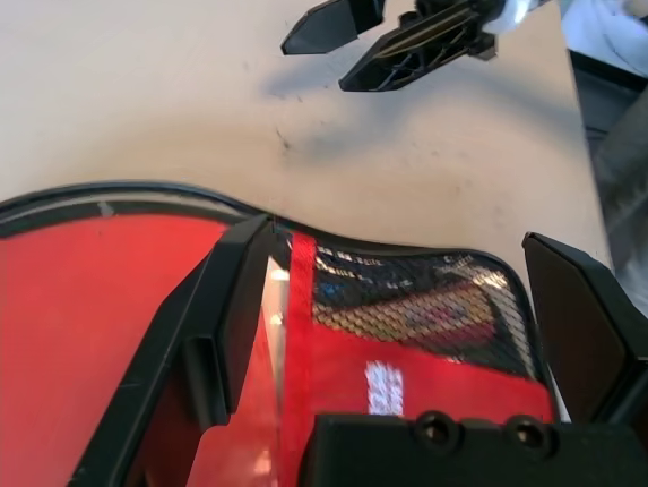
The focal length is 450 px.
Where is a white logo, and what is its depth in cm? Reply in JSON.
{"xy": [380, 379], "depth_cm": 19.0}
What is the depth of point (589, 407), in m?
0.089
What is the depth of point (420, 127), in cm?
34.5
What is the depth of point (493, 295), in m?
0.235
